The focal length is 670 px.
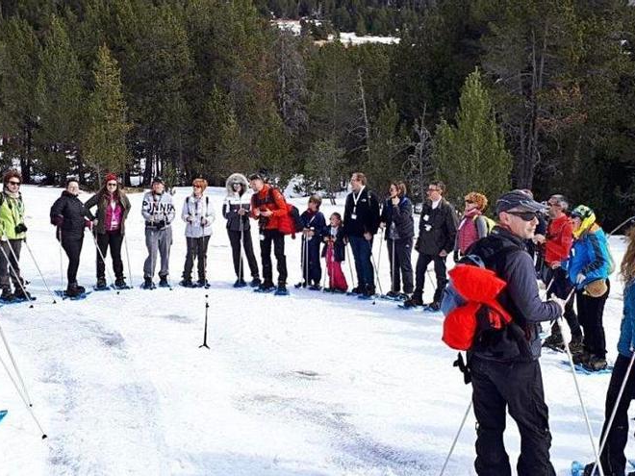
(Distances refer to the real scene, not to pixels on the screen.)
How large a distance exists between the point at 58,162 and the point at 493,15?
2462 cm

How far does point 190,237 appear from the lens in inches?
474

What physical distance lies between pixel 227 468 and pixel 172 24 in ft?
124

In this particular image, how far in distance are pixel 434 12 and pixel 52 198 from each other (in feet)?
73.8

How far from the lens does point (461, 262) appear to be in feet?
13.4

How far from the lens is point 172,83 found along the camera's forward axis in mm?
38719

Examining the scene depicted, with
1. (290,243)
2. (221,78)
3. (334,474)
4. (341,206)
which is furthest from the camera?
(221,78)

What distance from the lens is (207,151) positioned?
3704 cm

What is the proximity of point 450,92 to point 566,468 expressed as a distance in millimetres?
30242

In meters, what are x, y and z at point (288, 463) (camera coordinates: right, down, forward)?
(-0.22, 1.71, 5.03)

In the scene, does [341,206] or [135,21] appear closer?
[341,206]

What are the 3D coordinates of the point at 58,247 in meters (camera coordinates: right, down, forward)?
(-6.94, 0.26, 17.55)

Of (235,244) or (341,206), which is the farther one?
(341,206)

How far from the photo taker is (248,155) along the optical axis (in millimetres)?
37083

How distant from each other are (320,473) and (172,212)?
8.07 m

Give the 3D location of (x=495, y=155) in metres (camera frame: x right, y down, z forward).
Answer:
(6.36, -2.97, 24.22)

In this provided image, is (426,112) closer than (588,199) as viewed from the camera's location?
No

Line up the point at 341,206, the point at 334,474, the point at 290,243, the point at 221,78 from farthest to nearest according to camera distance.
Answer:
the point at 221,78
the point at 341,206
the point at 290,243
the point at 334,474

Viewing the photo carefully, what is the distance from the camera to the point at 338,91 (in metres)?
42.9

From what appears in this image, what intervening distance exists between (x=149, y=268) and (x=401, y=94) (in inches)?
1057

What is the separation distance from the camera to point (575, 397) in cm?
679

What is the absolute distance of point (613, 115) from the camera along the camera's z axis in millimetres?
28316

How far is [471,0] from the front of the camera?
33.8m
